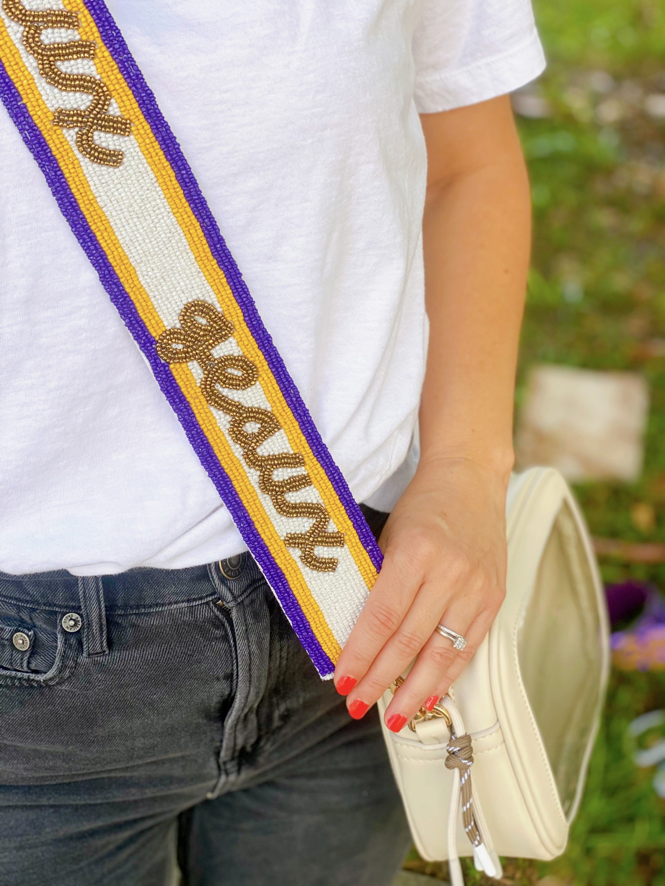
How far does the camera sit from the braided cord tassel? Approx. 27.5 inches.
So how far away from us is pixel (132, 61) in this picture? Approx. 23.1 inches.
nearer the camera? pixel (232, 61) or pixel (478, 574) Pixel (232, 61).
